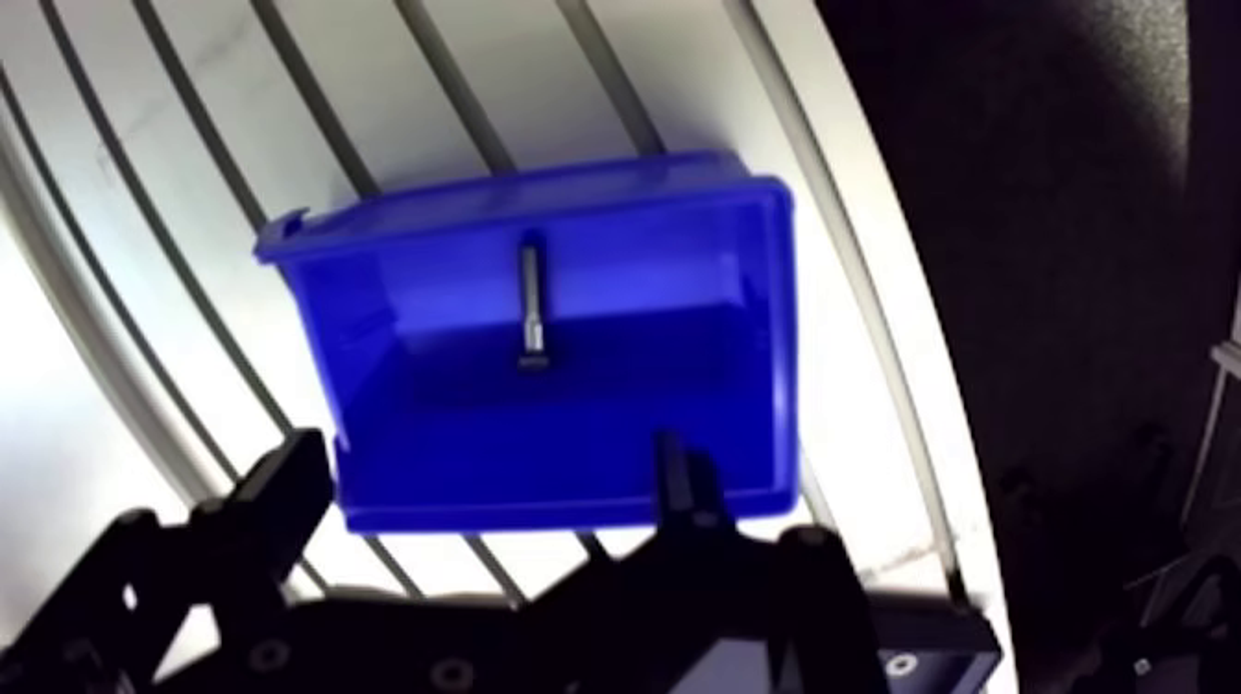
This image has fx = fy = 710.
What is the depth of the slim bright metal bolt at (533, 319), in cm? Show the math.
Real size ~ 4.5 cm
Opposite edges: (533, 244), (533, 368)
Size in pixels = 368 - 244 = 124 px
Depth = focal length * real size / size in pixels = 710 * 4.5 / 124 = 25.8 cm
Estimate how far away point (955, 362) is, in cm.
127.3
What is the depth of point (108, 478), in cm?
31.0
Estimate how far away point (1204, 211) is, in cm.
108.8
